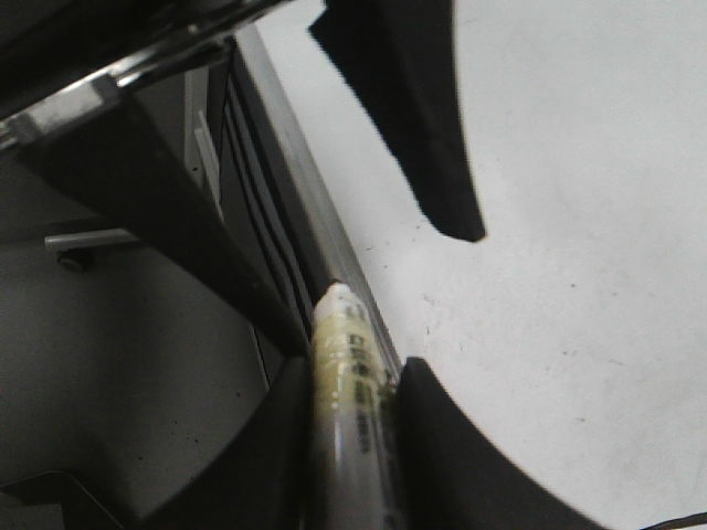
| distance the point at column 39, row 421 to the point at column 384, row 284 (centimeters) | 107.2 |
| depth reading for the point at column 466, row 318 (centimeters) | 27.8 |
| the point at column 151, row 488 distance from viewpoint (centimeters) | 105.8 |
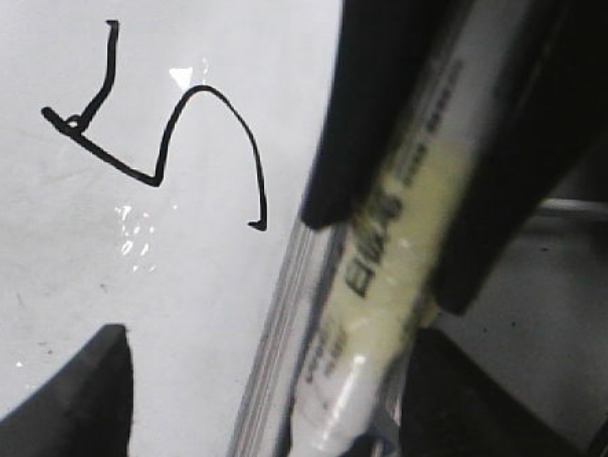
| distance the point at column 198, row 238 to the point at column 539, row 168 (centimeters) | 17.7 |
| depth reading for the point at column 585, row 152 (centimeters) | 10.3 |
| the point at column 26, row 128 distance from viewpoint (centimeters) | 24.4 |
